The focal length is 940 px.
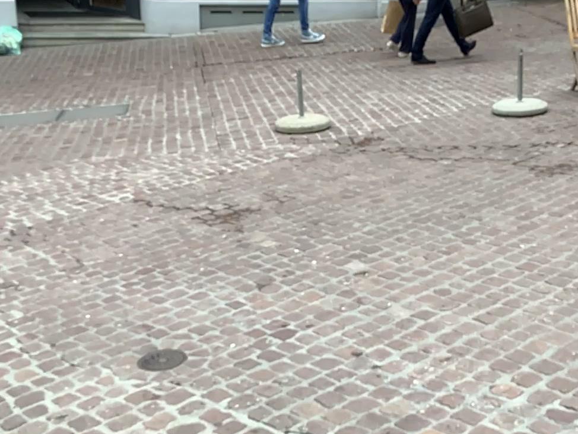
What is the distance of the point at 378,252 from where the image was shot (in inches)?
183

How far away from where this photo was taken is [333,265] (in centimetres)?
451

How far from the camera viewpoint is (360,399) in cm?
321

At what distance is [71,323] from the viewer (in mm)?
4093

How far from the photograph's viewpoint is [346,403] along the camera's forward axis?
3187 millimetres

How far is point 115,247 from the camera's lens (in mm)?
5045

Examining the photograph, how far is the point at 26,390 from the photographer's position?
3513 millimetres
